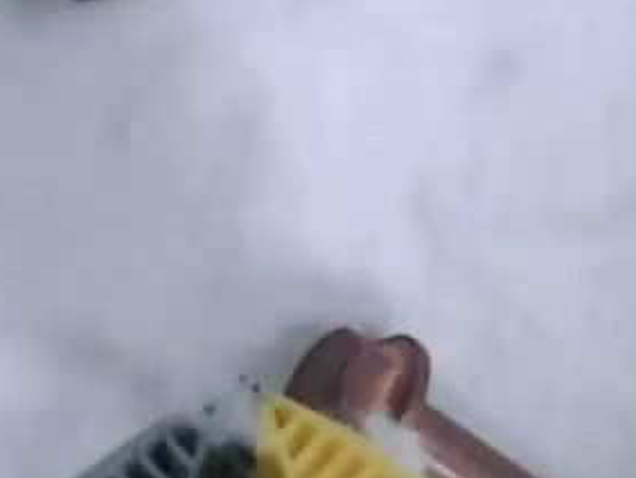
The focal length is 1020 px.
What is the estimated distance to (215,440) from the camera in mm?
114

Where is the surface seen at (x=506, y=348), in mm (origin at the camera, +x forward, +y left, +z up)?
(135, -25, -14)

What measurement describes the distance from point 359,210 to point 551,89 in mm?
28

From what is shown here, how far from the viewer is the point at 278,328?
13.1 centimetres

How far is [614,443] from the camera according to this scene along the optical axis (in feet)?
0.459

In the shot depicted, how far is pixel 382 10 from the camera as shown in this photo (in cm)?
12.2

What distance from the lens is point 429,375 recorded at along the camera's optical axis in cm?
13.2

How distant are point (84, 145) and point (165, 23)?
18mm

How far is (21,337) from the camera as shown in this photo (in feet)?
0.421

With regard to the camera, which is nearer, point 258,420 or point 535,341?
point 258,420

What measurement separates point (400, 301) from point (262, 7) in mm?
41

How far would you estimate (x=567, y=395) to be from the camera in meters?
0.137

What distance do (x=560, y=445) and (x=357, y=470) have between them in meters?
0.043

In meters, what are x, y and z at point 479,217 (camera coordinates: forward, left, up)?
(0.130, -0.021, 0.003)

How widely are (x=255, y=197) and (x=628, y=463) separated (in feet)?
0.209

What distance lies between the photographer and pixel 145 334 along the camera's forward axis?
0.130 meters

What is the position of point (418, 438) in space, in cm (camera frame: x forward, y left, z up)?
(12.6, -1.2, -2.5)

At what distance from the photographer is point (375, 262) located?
0.130m
